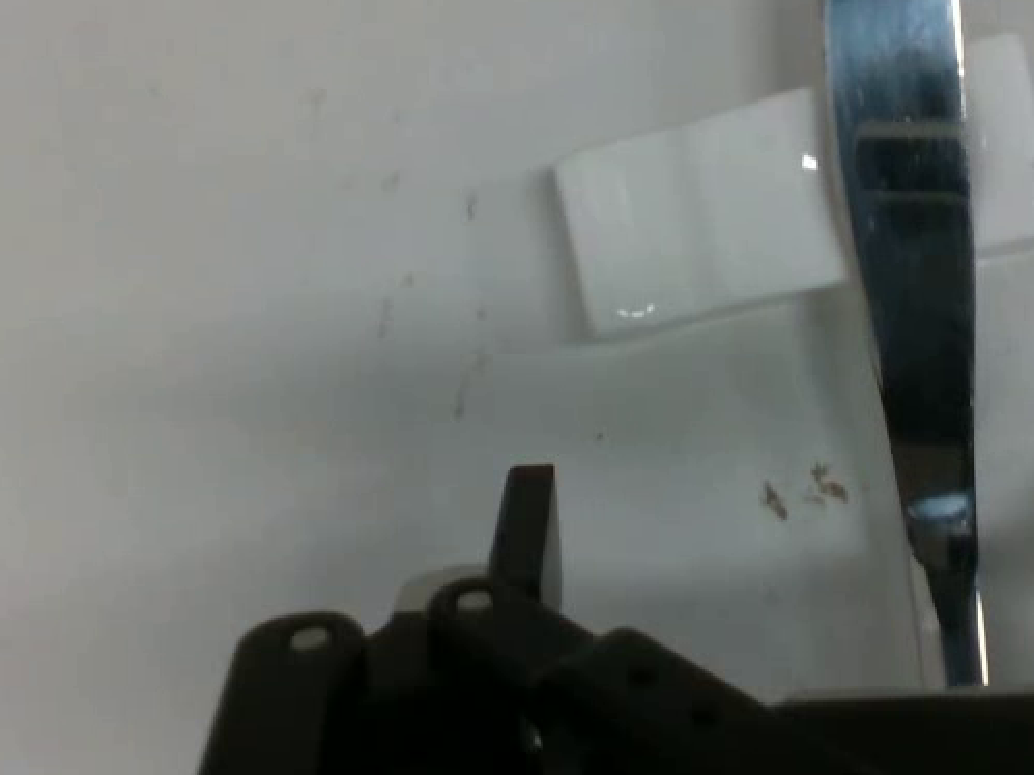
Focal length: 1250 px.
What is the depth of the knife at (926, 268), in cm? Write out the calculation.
Physical size ≈ 1.6 cm
Opposite edges: (859, 273), (973, 266)
Size in the image = √((973 - 859)² + (273 - 266)²) = 114 px
Distance from the camera = focal length × physical size / size in the image = 1250 × 1.6 / 114 = 17.5 cm
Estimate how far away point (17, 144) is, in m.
0.222
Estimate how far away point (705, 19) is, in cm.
20.0
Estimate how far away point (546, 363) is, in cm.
20.5
